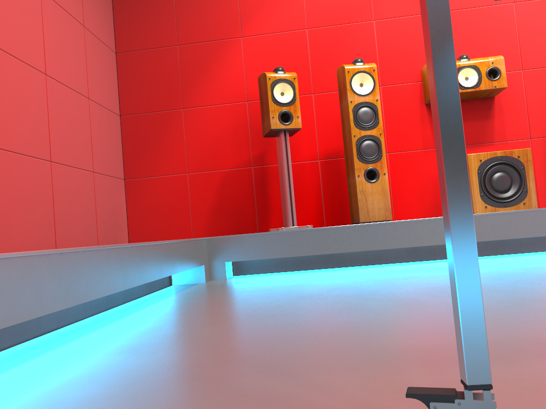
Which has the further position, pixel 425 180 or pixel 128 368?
pixel 425 180

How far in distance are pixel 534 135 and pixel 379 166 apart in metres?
1.30

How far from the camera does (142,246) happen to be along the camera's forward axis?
1.76m

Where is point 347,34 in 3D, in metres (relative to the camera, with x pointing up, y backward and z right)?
(1.27, -3.53, 0.56)

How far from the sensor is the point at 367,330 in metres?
1.10

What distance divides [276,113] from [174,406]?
2.43 metres

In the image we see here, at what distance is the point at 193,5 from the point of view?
366 cm

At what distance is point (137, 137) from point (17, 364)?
2765 millimetres

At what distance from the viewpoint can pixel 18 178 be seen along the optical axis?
2.35 m

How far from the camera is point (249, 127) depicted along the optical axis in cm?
357

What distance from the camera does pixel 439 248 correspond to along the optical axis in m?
2.81

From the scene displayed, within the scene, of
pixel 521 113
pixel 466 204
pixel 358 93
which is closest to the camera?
pixel 466 204

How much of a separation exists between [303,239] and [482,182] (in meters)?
1.11

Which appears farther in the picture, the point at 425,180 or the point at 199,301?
the point at 425,180

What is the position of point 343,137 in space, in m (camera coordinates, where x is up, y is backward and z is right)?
(0.44, -3.13, 0.47)

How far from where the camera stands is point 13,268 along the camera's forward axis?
1.02m

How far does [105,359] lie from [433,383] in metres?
0.70

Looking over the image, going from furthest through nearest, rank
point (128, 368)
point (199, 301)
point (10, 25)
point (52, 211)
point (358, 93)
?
point (358, 93), point (52, 211), point (10, 25), point (199, 301), point (128, 368)

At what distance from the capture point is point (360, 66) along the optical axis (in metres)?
2.96

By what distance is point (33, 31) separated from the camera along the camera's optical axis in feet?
8.53

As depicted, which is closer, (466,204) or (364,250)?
(466,204)

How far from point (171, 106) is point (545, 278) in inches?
111

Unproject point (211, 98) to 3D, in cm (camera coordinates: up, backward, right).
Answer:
(81, -361, -47)
